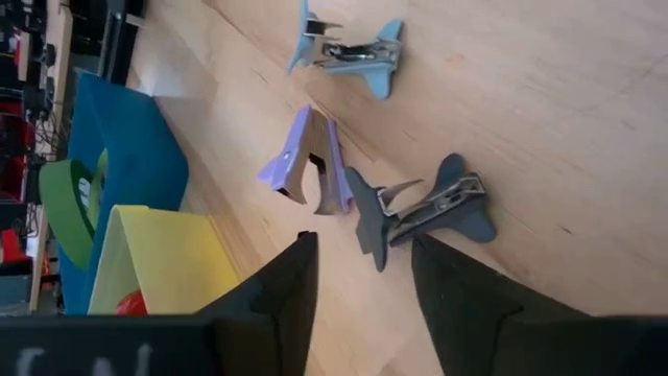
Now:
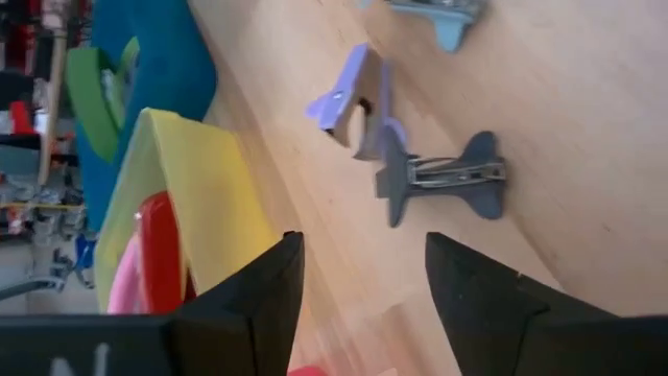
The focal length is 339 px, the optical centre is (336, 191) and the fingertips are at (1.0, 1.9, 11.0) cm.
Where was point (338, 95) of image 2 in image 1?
[287, 155]
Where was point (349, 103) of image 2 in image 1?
[297, 161]
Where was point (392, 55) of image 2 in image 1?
[336, 112]
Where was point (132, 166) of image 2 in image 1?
[106, 267]
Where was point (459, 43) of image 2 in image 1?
[390, 88]
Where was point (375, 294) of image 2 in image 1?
[366, 358]
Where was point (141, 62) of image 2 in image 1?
[110, 163]
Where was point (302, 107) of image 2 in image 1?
[255, 173]
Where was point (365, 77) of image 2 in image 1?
[311, 134]
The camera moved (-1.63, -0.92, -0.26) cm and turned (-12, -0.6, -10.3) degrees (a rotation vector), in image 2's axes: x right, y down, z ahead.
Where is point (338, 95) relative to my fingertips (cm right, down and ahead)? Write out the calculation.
In image 1: (287, 155)
Lens distortion: small
Without the rotation = (287, 155) rotated by (12, 0.6, 10.3) degrees = (302, 72)
Shift in x = 302 - 338 = -36 px
Pixels from centre = 302 - 336 = -34 px
Depth = (focal length · move right - pixels from centre · move ahead) / shift = (339 · (-1.63) - (-34) · (-0.26)) / (-36) = (-552.57 - 8.84) / (-36) = -561.41 / (-36) = 15.6 cm
Right of the camera = (x - centre x) · depth / focal length = (338 - 336) · 15.6 / 339 = 0.1 cm
Down from the camera = (y - centre y) · depth / focal length = (95 - 191) · 15.6 / 339 = -4.4 cm
From the fingertips = (right, down, depth) - fingertips = (0.1, -4.4, 15.6) - (1.0, 1.9, 11.0) = (-0.9, -6.3, 4.6) cm
Between the fingers? no
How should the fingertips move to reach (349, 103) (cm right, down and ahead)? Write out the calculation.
In image 1: (297, 161)
Lens distortion: small
Without the rotation = (297, 161) rotated by (12, 0.6, 10.3) degrees = (312, 81)
Shift in x = 312 - 349 = -37 px
Pixels from centre = 312 - 336 = -24 px
Depth = (focal length · move right - pixels from centre · move ahead) / shift = (339 · (-1.63) - (-24) · (-0.26)) / (-37) = (-552.57 - 6.24) / (-37) = -558.81 / (-37) = 15.1 cm
Right of the camera = (x - centre x) · depth / focal length = (349 - 336) · 15.1 / 339 = 0.6 cm
Down from the camera = (y - centre y) · depth / focal length = (103 - 191) · 15.1 / 339 = -3.9 cm
From the fingertips = (right, down, depth) - fingertips = (0.6, -3.9, 15.1) - (1.0, 1.9, 11.0) = (-0.4, -5.8, 4.1) cm
Between the fingers? no
